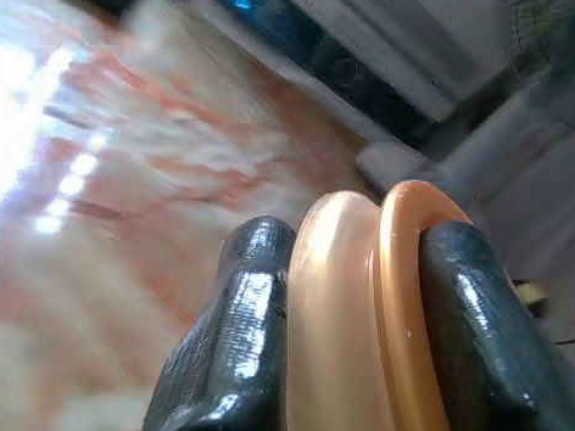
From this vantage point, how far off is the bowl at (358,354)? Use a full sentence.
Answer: From the lens, the bowl at (358,354) is about 72 mm away.
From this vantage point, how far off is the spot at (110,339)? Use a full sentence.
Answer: From the lens, the spot at (110,339) is about 197 mm away.
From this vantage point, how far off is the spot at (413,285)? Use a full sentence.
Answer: From the lens, the spot at (413,285) is about 79 mm away.
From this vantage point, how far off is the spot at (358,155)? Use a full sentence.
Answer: From the lens, the spot at (358,155) is about 625 mm away.
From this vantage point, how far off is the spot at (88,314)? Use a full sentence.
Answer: From the lens, the spot at (88,314) is about 199 mm away.
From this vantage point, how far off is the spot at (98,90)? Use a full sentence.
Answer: From the lens, the spot at (98,90) is about 334 mm away.
